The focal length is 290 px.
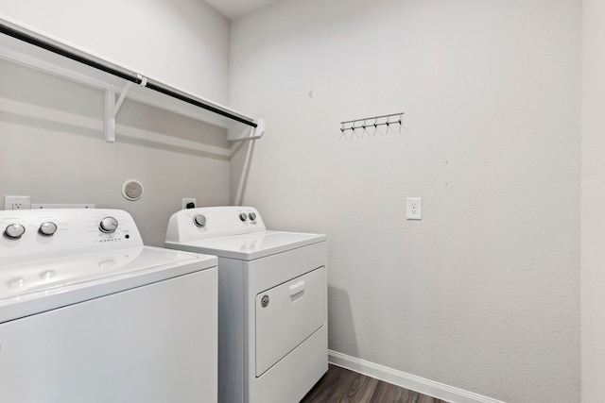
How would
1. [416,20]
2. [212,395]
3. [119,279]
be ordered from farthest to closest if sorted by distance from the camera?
[416,20]
[212,395]
[119,279]

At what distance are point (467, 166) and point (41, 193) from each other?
2.00 meters

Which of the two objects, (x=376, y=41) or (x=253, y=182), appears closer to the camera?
(x=376, y=41)

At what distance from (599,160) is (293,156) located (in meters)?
1.48

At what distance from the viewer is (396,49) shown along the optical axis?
162 cm

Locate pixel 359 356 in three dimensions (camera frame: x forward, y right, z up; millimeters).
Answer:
(1723, 345, -936)

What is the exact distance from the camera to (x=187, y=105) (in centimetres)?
179

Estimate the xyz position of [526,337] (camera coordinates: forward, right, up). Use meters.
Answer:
(1.31, 1.03, -0.63)

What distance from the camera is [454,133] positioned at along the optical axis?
57.6 inches

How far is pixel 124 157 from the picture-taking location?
157 cm

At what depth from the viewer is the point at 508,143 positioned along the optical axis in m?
1.34

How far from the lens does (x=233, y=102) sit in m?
2.24

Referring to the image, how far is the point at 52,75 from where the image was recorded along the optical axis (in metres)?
1.31

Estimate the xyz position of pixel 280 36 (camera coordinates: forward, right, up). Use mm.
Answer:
(2025, -158, 1175)

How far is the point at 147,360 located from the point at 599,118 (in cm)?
171

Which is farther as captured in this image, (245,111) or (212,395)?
(245,111)

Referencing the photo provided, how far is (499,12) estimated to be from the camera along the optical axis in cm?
136

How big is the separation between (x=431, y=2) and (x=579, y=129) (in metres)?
0.96

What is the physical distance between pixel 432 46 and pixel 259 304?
61.4 inches

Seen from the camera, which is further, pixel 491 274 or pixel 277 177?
pixel 277 177

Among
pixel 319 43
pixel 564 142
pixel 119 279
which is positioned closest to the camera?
pixel 119 279

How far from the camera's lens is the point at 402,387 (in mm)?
1580

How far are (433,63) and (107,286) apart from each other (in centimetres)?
172
